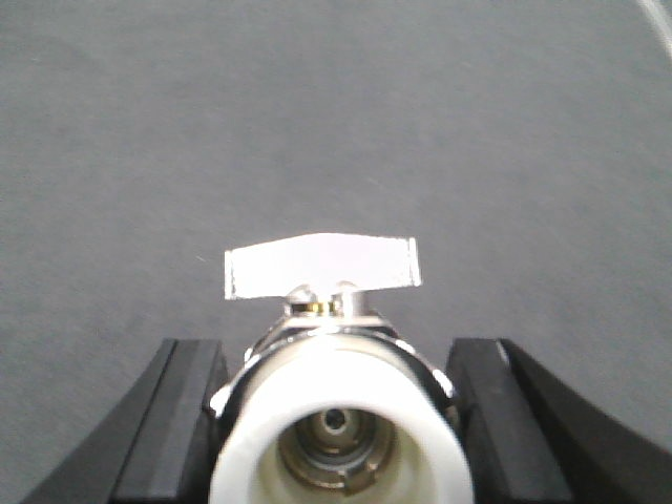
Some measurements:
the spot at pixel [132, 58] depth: 24.6in.
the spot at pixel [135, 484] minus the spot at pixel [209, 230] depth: -15.6in.
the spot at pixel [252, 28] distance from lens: 26.2in.
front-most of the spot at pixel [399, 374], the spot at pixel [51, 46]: The spot at pixel [399, 374].
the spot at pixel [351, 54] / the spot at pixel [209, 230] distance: 11.9in.
